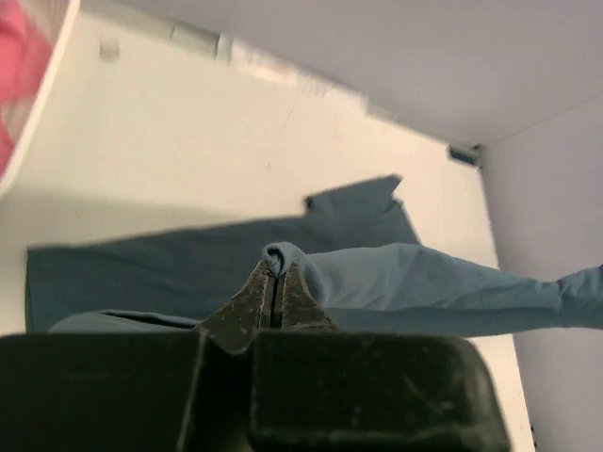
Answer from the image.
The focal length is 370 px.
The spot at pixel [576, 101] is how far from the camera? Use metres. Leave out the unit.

0.794

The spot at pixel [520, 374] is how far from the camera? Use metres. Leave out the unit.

0.827

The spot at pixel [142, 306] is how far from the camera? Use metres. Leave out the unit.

0.432

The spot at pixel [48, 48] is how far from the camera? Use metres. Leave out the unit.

0.434

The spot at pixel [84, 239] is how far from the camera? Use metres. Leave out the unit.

0.418

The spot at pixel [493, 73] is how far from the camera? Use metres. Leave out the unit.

0.710

